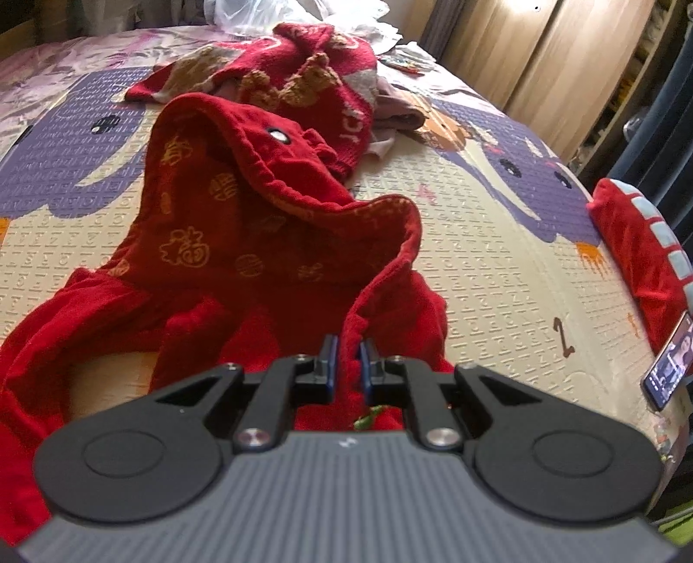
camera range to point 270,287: 24.7 centimetres.
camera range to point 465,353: 27.1 centimetres.
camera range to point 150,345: 20.2 centimetres.
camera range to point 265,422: 6.5 centimetres.
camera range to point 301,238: 27.7 centimetres.
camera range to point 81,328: 16.2 centimetres.
